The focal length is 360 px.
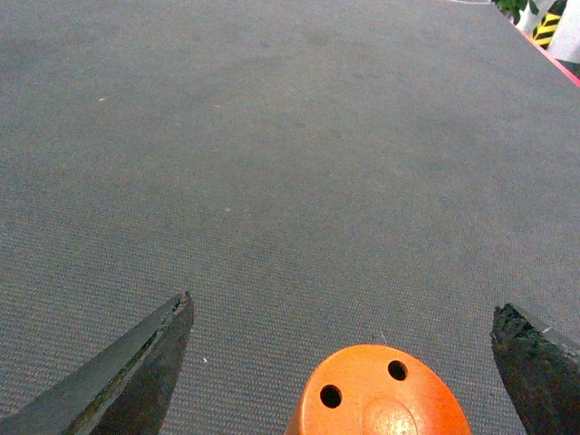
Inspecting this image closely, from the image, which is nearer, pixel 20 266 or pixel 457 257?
pixel 20 266

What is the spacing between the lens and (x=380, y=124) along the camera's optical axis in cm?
37.1

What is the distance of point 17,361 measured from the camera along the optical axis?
0.158 meters

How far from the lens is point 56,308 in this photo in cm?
17.8

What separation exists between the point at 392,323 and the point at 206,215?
0.133 m

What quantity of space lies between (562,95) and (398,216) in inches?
17.91

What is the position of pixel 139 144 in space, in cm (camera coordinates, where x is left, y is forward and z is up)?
(12.2, 28.3, 6.3)

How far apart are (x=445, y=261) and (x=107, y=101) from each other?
1.028 ft

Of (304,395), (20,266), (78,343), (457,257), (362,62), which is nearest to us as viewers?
(304,395)

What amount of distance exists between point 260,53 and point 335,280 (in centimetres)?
37.2

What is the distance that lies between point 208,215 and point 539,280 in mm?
223

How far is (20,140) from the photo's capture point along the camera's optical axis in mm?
267

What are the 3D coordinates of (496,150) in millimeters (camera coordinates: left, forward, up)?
(-205, 368, 76)

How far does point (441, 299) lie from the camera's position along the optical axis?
8.45 inches

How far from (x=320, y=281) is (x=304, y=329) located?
3.3 cm

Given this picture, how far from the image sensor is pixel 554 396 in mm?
76

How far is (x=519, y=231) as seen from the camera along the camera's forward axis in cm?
27.3

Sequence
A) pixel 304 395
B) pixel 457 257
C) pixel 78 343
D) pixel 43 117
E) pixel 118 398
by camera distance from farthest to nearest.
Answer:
pixel 43 117, pixel 457 257, pixel 78 343, pixel 304 395, pixel 118 398

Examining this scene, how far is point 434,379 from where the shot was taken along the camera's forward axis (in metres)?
0.095

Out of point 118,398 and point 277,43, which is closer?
point 118,398

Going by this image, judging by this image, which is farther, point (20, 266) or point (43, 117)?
point (43, 117)

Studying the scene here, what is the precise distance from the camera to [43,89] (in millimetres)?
324

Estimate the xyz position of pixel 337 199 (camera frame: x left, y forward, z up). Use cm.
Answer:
(-3.1, 26.9, 1.9)
